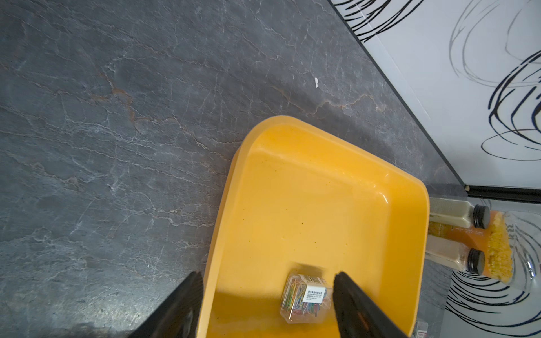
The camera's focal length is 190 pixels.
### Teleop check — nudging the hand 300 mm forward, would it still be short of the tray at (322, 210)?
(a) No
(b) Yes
a

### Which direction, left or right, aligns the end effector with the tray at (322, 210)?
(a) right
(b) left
a

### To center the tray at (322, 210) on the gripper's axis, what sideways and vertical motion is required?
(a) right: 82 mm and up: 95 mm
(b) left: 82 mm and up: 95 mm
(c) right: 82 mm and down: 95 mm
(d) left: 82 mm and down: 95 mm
c

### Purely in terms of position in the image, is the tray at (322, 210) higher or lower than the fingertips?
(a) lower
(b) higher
b

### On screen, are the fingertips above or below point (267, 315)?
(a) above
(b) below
a

